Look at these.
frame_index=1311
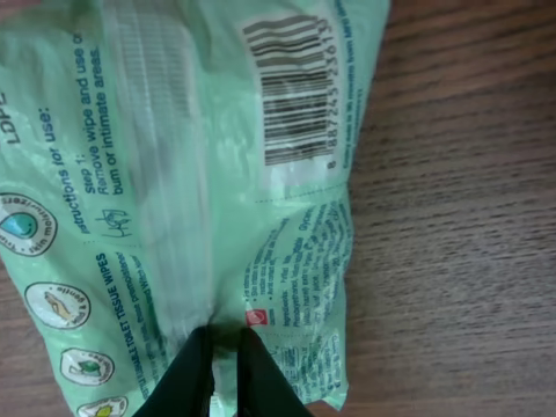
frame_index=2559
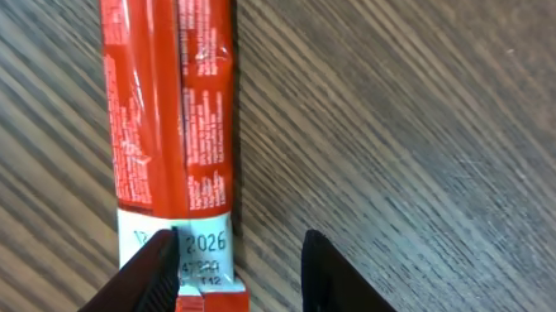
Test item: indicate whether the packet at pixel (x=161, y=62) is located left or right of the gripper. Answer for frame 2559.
left
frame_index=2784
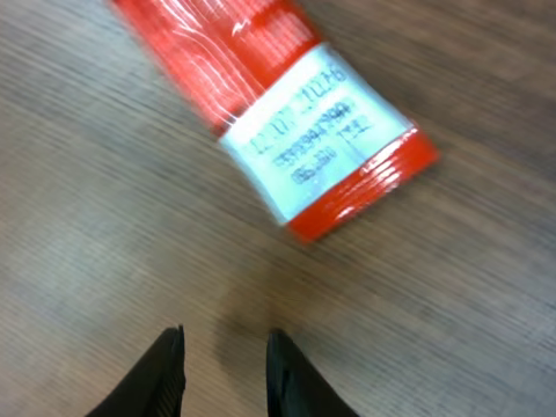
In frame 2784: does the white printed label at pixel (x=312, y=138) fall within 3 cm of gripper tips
no
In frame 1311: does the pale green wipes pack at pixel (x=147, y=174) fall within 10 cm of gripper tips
yes
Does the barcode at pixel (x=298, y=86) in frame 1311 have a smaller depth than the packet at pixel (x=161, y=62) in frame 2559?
yes
